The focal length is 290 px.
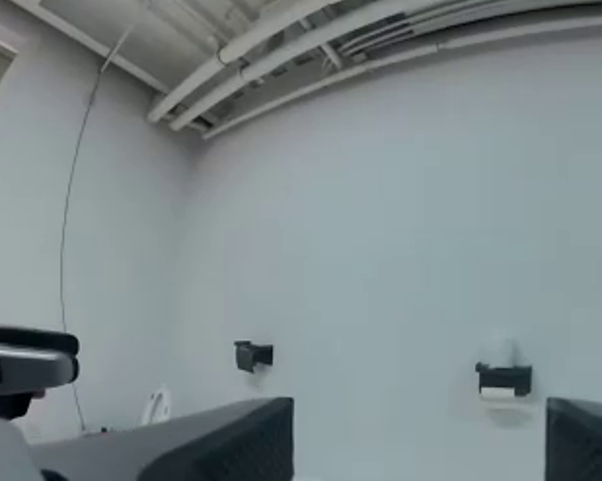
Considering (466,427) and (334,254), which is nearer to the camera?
(466,427)

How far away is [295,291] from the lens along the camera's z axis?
1.371 metres

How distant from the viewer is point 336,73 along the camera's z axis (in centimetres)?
148.3

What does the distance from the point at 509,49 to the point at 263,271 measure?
5.168 ft

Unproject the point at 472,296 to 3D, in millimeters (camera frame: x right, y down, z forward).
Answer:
(541, 186, 820)

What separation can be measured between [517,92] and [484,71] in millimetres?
203

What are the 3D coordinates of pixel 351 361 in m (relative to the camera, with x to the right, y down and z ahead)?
(0.175, 0.468, 1.080)

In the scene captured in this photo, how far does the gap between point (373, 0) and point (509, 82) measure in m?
0.704

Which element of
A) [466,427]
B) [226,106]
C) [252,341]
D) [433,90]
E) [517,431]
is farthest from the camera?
[226,106]

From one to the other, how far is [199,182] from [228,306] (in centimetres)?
111.0

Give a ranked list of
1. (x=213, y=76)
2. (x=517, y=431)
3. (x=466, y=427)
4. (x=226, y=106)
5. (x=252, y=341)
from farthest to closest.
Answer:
(x=226, y=106)
(x=213, y=76)
(x=252, y=341)
(x=466, y=427)
(x=517, y=431)

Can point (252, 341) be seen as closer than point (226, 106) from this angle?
Yes

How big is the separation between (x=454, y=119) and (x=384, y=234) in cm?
56.1

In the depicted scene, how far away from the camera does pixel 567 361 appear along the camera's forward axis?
0.562m

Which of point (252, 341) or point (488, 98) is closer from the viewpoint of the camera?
point (488, 98)

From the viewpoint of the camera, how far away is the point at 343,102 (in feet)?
4.944

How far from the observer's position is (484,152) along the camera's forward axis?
91.1 centimetres

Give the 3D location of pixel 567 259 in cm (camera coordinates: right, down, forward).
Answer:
(78.2, 5.3, 62.9)

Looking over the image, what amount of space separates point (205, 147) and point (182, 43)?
81.5 centimetres

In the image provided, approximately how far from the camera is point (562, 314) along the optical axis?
0.607m

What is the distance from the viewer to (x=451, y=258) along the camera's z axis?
90.4cm

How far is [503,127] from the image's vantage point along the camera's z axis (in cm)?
87.7

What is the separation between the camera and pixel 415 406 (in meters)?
0.860
